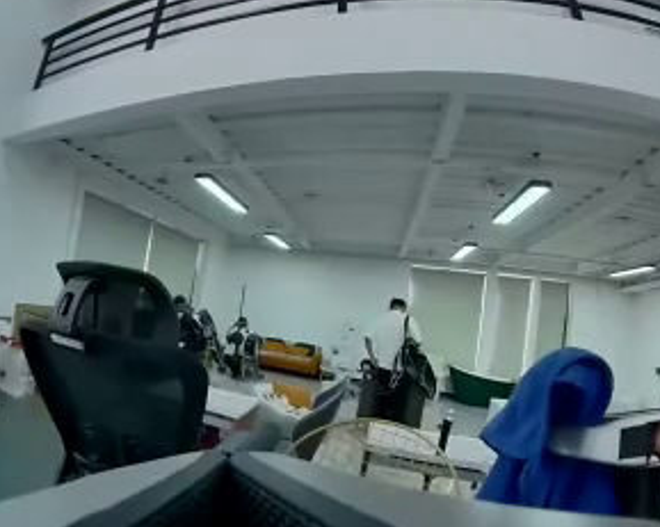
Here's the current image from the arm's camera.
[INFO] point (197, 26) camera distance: 2.21 metres.
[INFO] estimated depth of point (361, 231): 5.25 metres.
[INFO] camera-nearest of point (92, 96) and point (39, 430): Point (39, 430).
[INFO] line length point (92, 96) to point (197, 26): 0.99 metres.
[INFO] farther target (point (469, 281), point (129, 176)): Point (469, 281).
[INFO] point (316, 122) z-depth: 2.77 metres.
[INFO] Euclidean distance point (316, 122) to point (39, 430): 3.17 metres.
